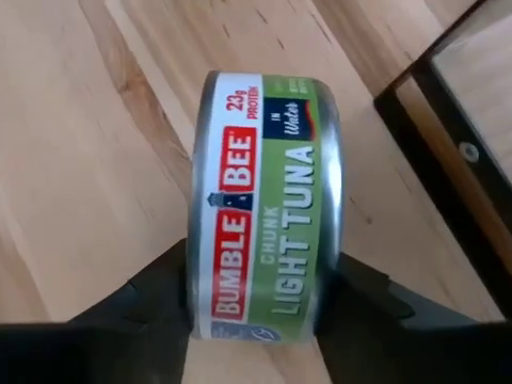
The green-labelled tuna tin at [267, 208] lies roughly 3.6 centimeters from the fingertips.
